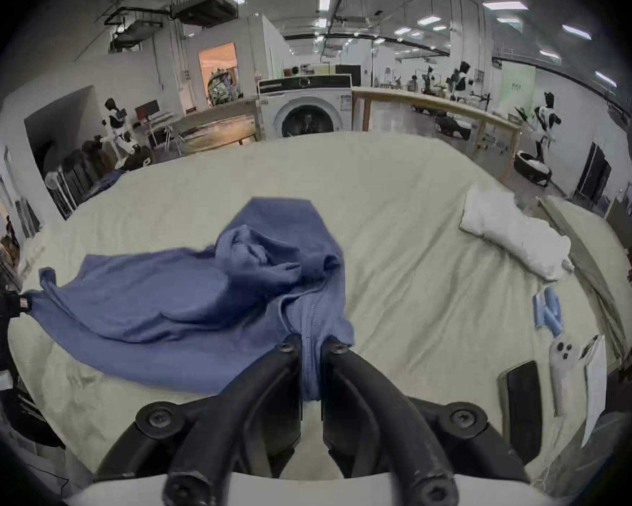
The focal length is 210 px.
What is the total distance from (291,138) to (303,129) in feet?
1.965

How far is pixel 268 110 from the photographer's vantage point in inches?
42.83

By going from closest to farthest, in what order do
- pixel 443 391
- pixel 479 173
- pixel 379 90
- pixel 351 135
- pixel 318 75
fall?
pixel 443 391
pixel 479 173
pixel 351 135
pixel 318 75
pixel 379 90

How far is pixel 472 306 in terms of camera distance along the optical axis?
0.778ft

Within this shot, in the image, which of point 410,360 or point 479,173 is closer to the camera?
point 410,360

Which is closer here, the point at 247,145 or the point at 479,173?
the point at 479,173

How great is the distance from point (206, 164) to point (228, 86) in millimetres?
1030

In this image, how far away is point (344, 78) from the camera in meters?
0.946

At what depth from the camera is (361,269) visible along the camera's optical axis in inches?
11.75

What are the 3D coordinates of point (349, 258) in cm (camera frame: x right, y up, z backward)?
(5.2, -0.8, -31.2)

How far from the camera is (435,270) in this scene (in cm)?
28.5

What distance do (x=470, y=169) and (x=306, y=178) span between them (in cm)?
58.0

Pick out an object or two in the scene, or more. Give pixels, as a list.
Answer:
- shirt (189,299)

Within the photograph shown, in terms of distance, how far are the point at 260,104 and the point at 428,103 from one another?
1.119 metres

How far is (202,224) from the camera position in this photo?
1.288 ft

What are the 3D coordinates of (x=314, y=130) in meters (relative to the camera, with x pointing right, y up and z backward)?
(-0.010, 0.830, -1.239)

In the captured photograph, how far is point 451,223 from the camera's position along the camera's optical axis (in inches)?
14.00

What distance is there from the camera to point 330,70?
511.7 centimetres
